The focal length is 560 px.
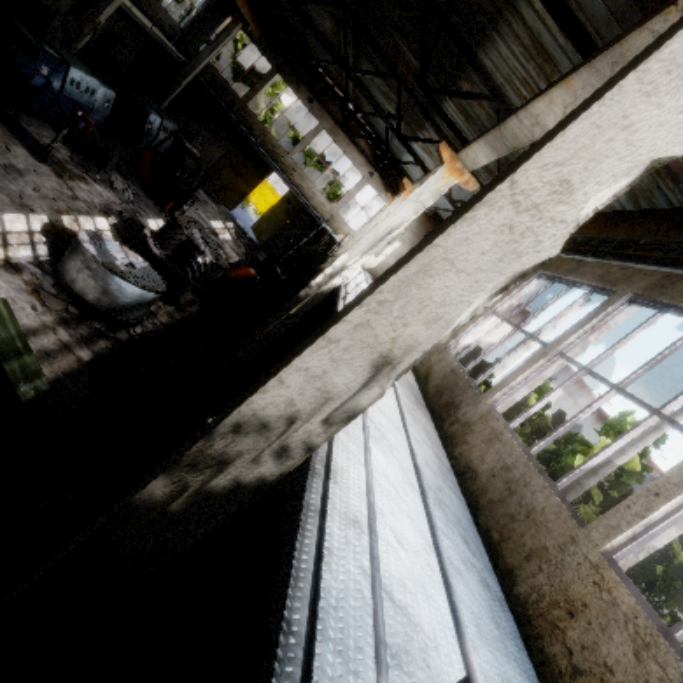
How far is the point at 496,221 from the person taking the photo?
2.87 meters

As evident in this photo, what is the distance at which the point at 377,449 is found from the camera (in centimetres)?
504

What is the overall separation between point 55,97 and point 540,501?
15.0m

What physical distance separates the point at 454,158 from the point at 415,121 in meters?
11.0

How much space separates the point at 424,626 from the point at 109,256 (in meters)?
10.4

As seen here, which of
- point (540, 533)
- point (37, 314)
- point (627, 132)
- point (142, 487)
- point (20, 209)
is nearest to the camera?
point (627, 132)

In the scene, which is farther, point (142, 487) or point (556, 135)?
point (142, 487)

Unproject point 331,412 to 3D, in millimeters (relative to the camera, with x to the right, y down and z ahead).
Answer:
(-55, 395, 3087)

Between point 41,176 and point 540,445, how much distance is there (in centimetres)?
1364

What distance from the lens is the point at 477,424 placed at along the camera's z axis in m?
8.38

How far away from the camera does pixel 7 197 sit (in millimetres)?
11884

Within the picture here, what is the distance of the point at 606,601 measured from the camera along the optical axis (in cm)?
431

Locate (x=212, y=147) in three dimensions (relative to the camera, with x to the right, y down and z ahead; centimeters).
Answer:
(-779, -1164, 3383)

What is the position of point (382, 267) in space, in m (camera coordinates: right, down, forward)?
(2.53, -4.58, 35.08)

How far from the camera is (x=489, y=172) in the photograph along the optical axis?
1327cm

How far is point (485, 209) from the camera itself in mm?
2859

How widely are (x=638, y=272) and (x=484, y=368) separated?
5592cm

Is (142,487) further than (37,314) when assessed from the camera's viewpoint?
No

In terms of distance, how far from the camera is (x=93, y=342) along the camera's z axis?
10589mm

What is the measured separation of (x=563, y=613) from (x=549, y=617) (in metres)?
0.13

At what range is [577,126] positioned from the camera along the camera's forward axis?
2.78 meters

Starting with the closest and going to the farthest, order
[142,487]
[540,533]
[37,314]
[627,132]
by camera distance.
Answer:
[627,132] < [142,487] < [540,533] < [37,314]

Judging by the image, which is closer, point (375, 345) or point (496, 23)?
point (375, 345)
